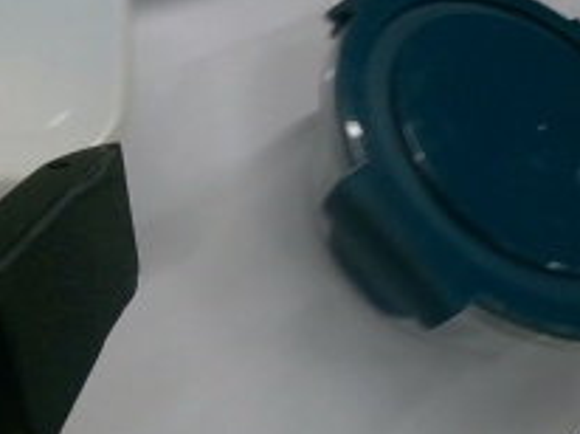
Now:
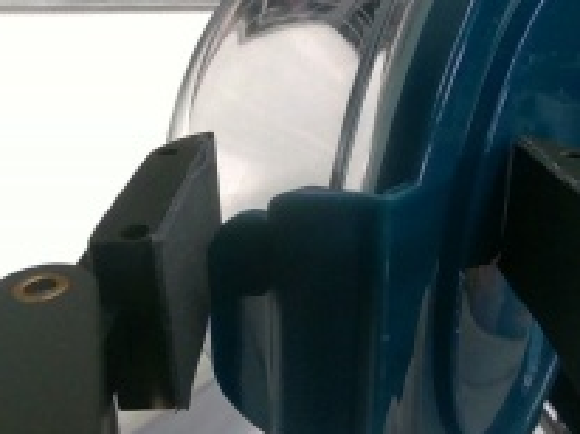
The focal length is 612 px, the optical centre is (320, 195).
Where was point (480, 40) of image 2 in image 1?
moved
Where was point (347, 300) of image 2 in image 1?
moved
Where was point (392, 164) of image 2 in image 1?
moved
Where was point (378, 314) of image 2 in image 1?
moved
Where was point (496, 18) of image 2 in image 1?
moved
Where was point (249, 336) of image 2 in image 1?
moved
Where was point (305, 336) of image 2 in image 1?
moved
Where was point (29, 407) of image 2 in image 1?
on the gripper
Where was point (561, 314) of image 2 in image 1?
on the gripper
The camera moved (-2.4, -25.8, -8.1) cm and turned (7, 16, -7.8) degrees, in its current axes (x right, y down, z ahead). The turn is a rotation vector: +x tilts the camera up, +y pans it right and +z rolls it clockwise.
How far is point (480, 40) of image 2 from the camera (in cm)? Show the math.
Same point in image 1: it moved, so can't triangulate
Estimated depth ≈ 9.6 cm
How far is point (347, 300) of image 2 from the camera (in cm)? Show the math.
Same point in image 1: it moved, so can't triangulate
Estimated depth ≈ 8.8 cm
